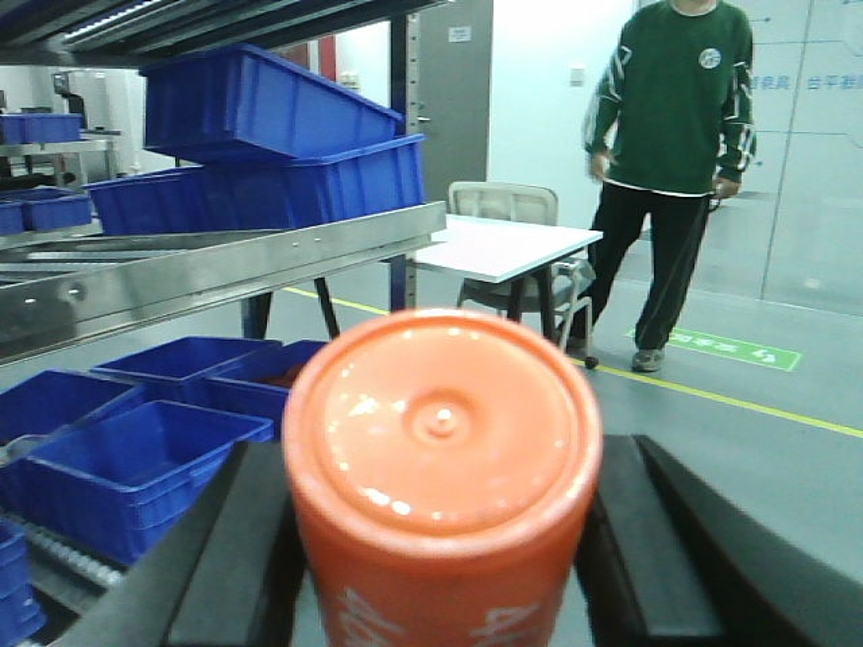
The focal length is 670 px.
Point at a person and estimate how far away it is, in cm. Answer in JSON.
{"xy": [674, 150], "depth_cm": 292.2}
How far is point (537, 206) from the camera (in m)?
2.76
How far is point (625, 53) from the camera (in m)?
2.94
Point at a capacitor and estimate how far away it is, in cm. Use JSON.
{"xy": [444, 446], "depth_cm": 8.7}
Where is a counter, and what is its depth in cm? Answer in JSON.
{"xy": [506, 245], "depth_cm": 238.4}
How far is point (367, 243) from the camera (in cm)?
117.9
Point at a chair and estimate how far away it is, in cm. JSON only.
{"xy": [502, 202], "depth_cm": 286.7}
